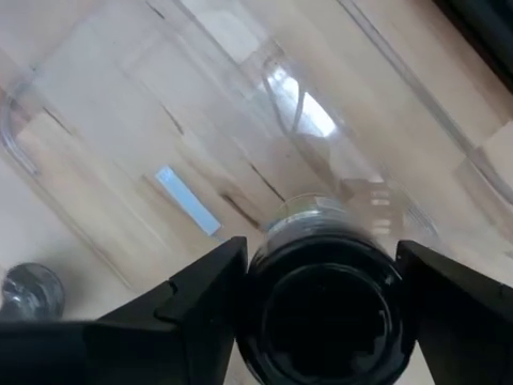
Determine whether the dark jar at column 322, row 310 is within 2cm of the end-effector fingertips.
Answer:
Nope.
